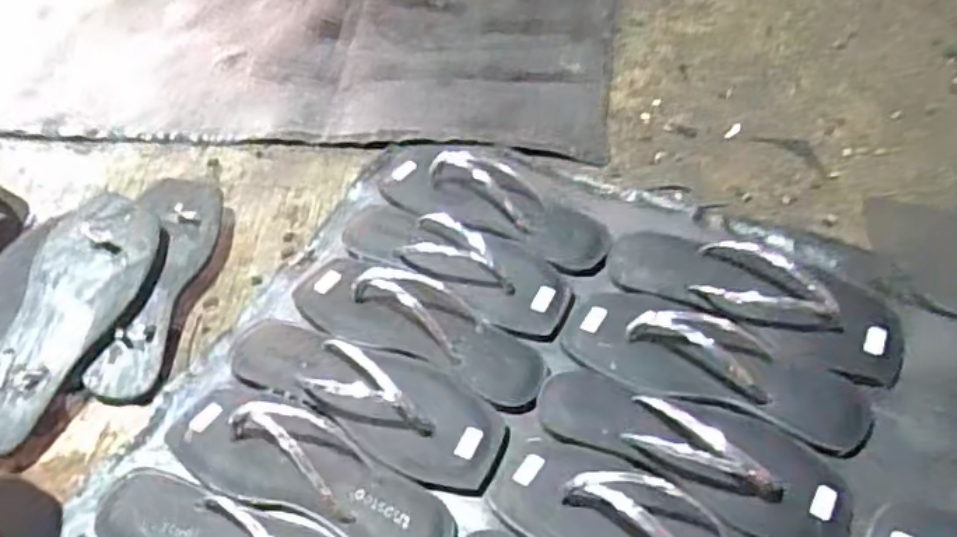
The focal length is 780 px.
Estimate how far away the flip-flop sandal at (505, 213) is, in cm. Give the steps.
Edge pixels: (390, 161), (609, 246)
Actual size ≈ 23.2 cm
Size in pixels = √((609 - 390)² + (246 - 161)²) = 235 px
Distance from the camera = focal length · actual size / size in pixels = 780 · 23.2 / 235 = 77.0 cm
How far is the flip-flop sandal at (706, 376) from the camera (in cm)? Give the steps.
Edge pixels: (571, 317), (872, 423)
Actual size ≈ 26.3 cm
Size in pixels = √((872 - 571)² + (423 - 317)²) = 319 px
Distance from the camera = focal length · actual size / size in pixels = 780 · 26.3 / 319 = 64.3 cm
